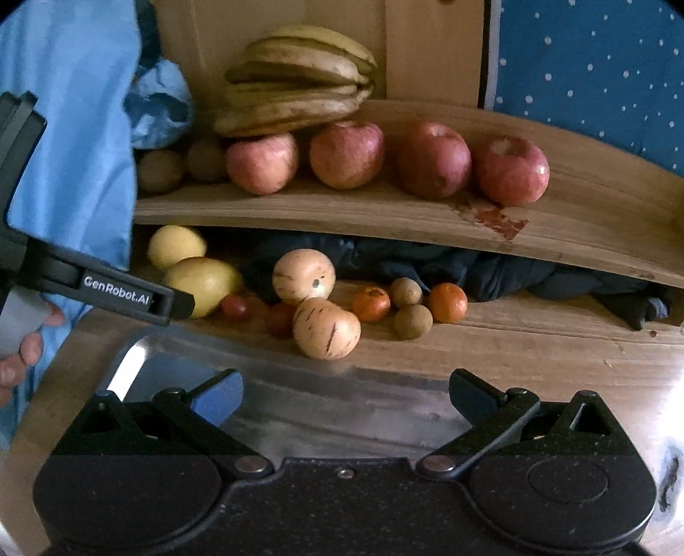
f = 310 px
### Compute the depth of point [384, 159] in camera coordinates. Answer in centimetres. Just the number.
26.1

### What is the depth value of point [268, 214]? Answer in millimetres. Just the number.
247

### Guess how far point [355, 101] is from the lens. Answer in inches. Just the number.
9.2

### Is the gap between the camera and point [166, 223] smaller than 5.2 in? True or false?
false

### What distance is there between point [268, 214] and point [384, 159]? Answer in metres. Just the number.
0.111

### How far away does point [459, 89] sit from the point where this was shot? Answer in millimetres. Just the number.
243

